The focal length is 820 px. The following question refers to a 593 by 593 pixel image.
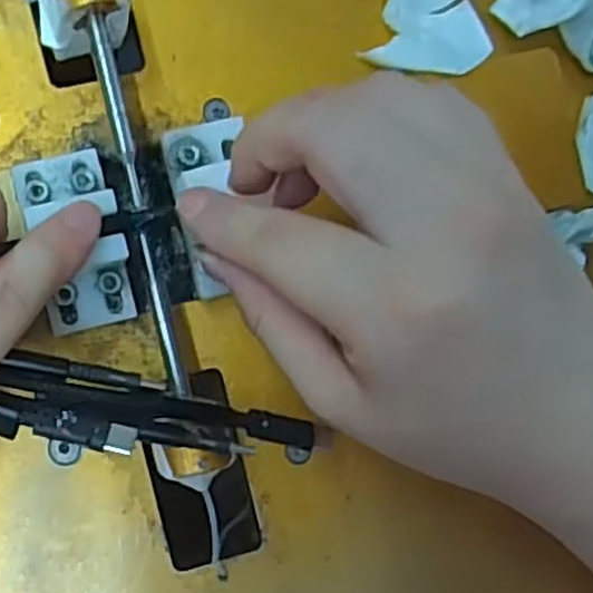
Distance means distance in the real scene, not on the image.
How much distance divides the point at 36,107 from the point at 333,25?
0.328 feet

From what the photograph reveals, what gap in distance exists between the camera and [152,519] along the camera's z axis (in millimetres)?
247

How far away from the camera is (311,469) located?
0.869ft

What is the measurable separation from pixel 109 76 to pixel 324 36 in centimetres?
8.0

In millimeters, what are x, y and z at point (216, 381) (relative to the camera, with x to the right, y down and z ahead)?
(-26, 27, 259)

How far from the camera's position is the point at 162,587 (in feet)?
0.81

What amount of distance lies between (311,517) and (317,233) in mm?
110

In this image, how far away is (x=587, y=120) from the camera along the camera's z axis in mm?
294

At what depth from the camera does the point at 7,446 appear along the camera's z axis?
0.774 feet

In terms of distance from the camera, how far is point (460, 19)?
285mm

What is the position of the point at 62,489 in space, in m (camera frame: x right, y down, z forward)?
(-0.072, 0.060, 0.240)

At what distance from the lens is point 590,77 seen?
0.986 feet

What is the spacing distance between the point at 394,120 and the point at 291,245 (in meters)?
0.04

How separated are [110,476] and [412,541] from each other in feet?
0.34

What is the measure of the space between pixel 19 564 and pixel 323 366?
0.11 meters

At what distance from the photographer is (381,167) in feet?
0.62

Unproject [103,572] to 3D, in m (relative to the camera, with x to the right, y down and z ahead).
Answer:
(-0.060, 0.086, 0.241)

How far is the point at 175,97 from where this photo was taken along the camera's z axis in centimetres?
26.4
